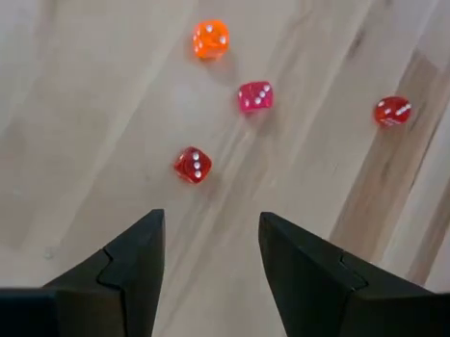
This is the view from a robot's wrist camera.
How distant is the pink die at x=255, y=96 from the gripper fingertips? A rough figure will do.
8cm
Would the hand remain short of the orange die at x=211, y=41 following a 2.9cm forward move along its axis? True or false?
true
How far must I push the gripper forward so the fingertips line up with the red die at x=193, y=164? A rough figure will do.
5cm
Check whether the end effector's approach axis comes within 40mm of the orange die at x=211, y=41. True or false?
false
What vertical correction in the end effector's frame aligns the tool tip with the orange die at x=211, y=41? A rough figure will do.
up by 6cm
